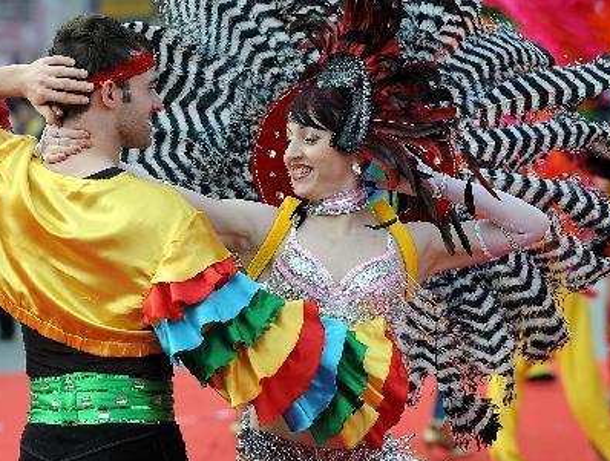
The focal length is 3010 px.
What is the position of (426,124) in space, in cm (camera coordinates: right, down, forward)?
(27, -23, 662)

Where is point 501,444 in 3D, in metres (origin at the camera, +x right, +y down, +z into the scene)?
(0.81, 0.88, 12.33)

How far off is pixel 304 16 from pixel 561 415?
9.13 meters

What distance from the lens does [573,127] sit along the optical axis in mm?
7200

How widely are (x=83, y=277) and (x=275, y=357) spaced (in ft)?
1.31

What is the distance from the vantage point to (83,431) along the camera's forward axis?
5818 mm

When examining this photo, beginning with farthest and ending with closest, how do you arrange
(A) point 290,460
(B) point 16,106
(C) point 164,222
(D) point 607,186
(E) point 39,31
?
1. (E) point 39,31
2. (B) point 16,106
3. (D) point 607,186
4. (A) point 290,460
5. (C) point 164,222

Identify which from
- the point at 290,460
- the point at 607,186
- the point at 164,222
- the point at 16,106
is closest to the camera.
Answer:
the point at 164,222

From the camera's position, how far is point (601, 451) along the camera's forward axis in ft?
40.4

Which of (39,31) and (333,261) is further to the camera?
(39,31)

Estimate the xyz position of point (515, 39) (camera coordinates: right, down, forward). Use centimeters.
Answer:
(52, -47, 737)

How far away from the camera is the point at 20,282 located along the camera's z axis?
5.82 m

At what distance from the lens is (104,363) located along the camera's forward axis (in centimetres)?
580

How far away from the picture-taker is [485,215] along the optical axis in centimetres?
680

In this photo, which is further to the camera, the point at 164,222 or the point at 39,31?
the point at 39,31

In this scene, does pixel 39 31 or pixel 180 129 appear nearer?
pixel 180 129

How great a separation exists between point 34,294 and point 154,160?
1.36 metres

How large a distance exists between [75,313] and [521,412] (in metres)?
10.4

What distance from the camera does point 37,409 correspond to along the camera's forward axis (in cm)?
596

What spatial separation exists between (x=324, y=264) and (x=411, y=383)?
525mm

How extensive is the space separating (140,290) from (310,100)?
1054 millimetres

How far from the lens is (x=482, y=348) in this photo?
7194mm

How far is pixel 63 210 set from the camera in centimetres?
576
